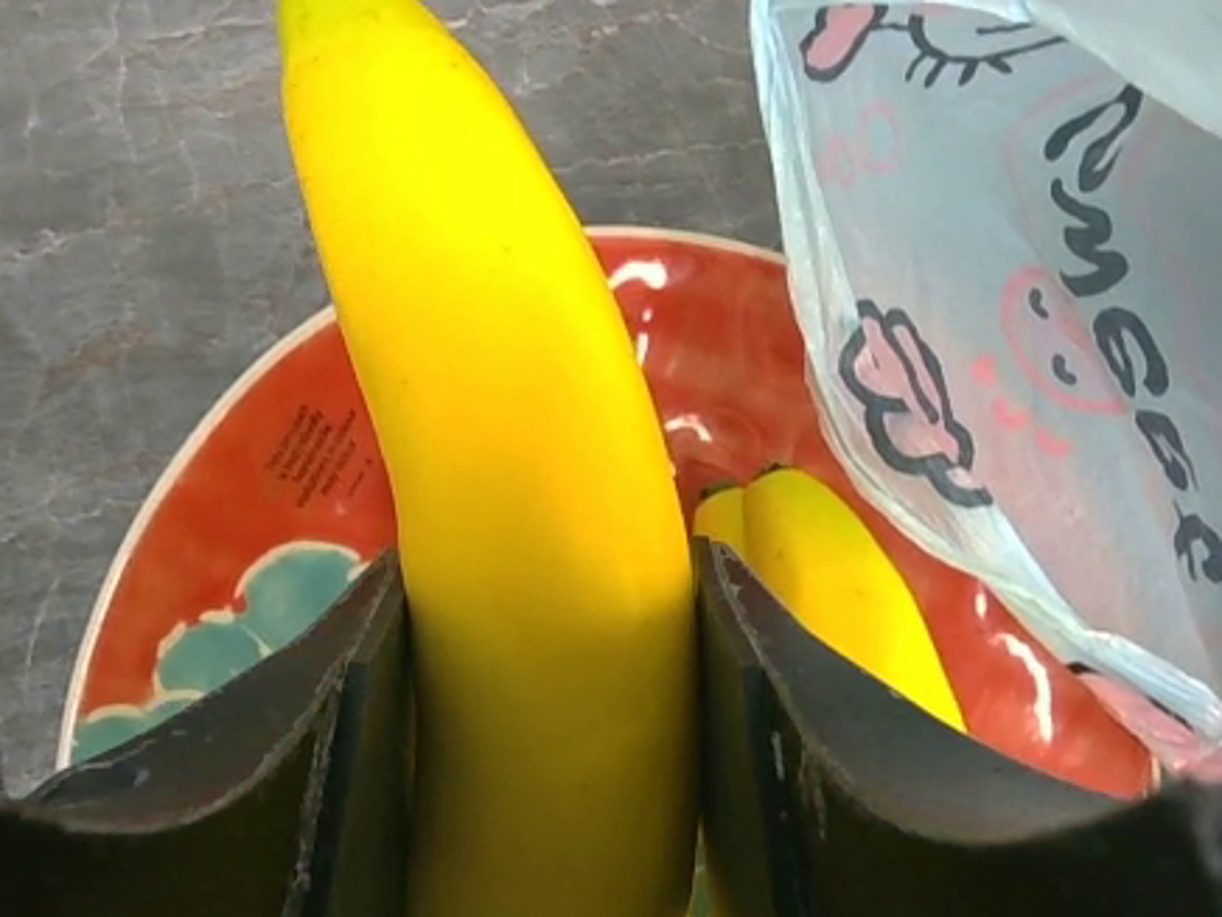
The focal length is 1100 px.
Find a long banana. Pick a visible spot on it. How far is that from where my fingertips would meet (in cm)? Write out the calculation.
Where the fingertips would meet: at (561, 573), depth: about 14.9 cm
Long banana: at (817, 556), depth: about 18.0 cm
Forward = object depth - fingertip depth = 18.0 - 14.9 = 3.1 cm
Right of the fingertips: about 4.1 cm
Down from the fingertips: about 0.1 cm
Total distance = sqrt(forward^2 + right^2 + down^2) = sqrt(3.1^2 + 4.1^2 + 0.1^2) = 5.1 cm
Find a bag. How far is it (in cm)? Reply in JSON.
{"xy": [1066, 150], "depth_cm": 25.3}
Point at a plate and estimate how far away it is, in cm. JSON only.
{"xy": [267, 514], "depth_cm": 21.5}
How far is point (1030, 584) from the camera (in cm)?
18.2
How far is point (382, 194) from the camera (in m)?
0.12
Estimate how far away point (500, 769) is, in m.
0.11
